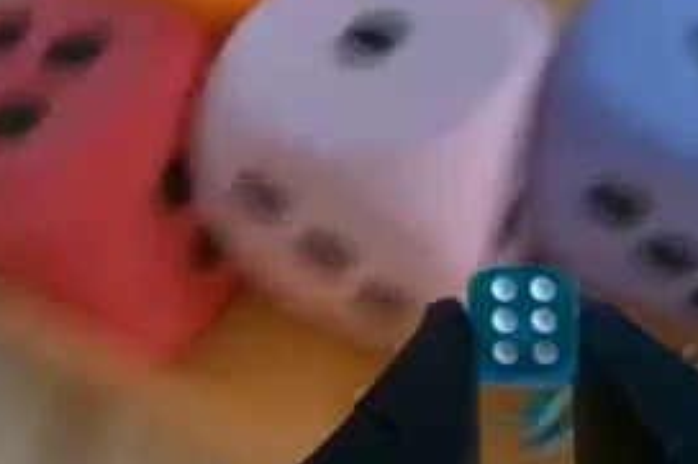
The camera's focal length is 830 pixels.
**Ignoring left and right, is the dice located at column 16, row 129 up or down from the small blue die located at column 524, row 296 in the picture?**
Up.

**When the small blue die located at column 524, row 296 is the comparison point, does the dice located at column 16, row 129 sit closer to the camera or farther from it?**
Farther.

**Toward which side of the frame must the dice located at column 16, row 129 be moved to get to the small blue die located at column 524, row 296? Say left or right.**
Right.

